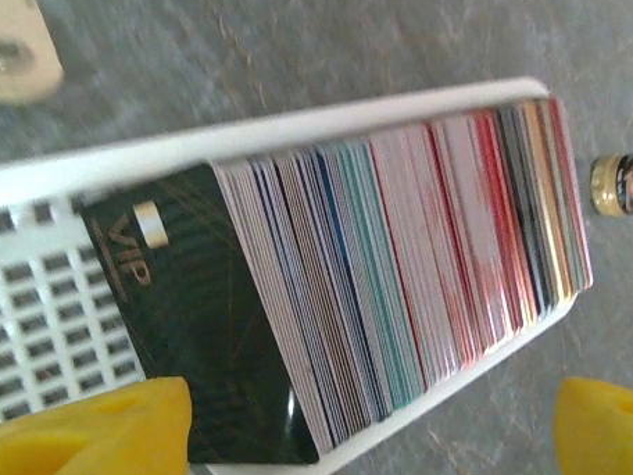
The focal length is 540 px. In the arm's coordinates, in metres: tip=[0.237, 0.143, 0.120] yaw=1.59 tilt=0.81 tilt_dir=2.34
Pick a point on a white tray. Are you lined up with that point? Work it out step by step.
White tray: pixel (52, 321)
Spot straight below the gripper: (232, 345)
Error right in the picture: about -0.037 m
Error up in the picture: about 0.005 m
Picture right, in the arm's axes = (cos(yaw), sin(yaw)) = (cos(1.59), sin(1.59)) = (-0.019, 1.000)
Picture up, in the arm's axes = (-sin(yaw), cos(yaw)) = (-1.000, -0.019)
Move = error right * picture right + error up * picture up = -0.037 * (-0.019, 1.000) + 0.005 * (-1.000, -0.019) = (-0.004, -0.037) m
Goal = tip + move = (0.237, 0.143) + (-0.004, -0.037) = (0.233, 0.106) m
Distance to move = sqrt((-0.004)^2 + (-0.037)^2) = 0.037 m
Lined up (within 0.02 m)? 0.037 >= 0.02, so no
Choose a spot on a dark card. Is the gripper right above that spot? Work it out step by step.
Dark card: pixel (175, 265)
Spot straight below the gripper: (232, 345)
Error right in the picture: about -0.012 m
Error up in the picture: about 0.021 m
Picture right, in the arm's axes = (cos(yaw), sin(yaw)) = (cos(1.59), sin(1.59)) = (-0.019, 1.000)
Picture up, in the arm's axes = (-sin(yaw), cos(yaw)) = (-1.000, -0.019)
Move = error right * picture right + error up * picture up = -0.012 * (-0.019, 1.000) + 0.021 * (-1.000, -0.019) = (-0.021, -0.012) m
Goal = tip + move = (0.237, 0.143) + (-0.021, -0.012) = (0.216, 0.131) m
Distance to move = sqrt((-0.021)^2 + (-0.012)^2) = 0.024 m
Lined up (within 0.02 m)? 0.024 >= 0.02, so no
